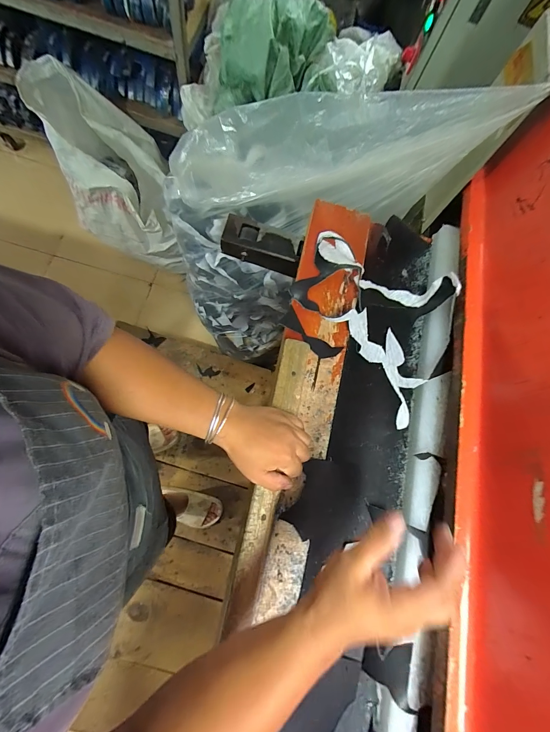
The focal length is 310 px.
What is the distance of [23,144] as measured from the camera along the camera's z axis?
1363mm

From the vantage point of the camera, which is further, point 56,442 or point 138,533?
point 138,533

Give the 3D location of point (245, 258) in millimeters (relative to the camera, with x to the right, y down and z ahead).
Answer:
(-58, -211, 608)

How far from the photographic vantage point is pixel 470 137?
47.8cm

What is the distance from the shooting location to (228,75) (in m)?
1.00

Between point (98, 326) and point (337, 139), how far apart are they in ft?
1.83

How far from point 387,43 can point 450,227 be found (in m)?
0.93

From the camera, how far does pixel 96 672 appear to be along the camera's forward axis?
0.21 meters

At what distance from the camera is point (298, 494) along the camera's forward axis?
449mm

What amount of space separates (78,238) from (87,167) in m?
0.46

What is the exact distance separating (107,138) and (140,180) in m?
0.17

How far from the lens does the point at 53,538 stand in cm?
17.5

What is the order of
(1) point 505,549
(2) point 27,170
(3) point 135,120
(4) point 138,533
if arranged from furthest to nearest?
(2) point 27,170 > (3) point 135,120 > (4) point 138,533 > (1) point 505,549

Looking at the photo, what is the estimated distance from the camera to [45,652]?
181mm

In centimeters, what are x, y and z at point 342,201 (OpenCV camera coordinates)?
(13.3, -32.6, 61.4)

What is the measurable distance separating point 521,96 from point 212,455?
1.27 meters

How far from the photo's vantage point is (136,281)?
4.898 feet

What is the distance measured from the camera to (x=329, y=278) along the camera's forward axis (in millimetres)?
538

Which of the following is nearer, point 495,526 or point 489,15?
point 495,526

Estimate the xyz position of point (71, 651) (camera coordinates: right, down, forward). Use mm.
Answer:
(-128, 179, 195)

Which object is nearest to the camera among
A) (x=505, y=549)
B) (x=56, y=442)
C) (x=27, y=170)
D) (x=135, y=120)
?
(x=56, y=442)

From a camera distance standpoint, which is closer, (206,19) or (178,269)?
(206,19)

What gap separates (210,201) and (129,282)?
103.4cm
